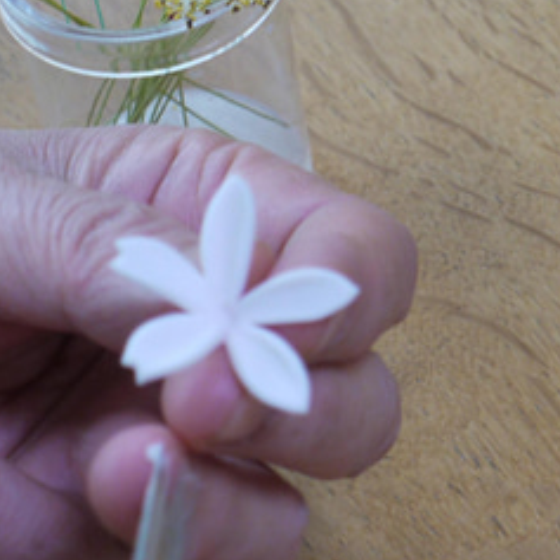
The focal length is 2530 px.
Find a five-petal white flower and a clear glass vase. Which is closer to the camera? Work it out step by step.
Five-petal white flower: pixel (228, 303), depth ≈ 37.3 cm
Clear glass vase: pixel (119, 8), depth ≈ 49.1 cm
Compare the depths: 37.3 < 49.1
Closer: five-petal white flower
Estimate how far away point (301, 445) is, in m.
0.41
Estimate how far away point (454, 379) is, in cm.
46.6
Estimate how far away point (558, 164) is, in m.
0.49
